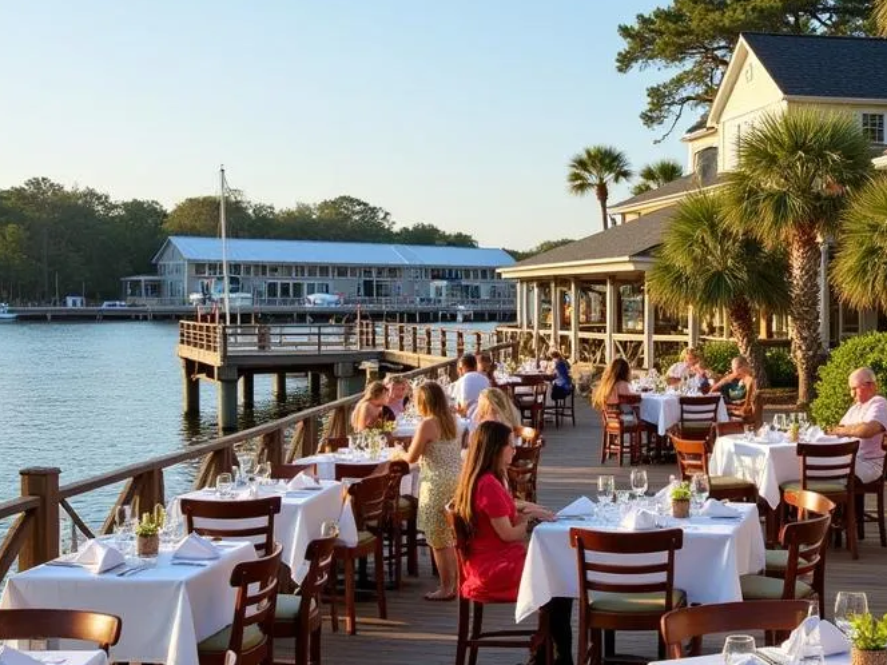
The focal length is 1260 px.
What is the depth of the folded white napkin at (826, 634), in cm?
454.7
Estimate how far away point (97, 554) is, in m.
6.500
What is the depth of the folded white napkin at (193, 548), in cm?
667.6
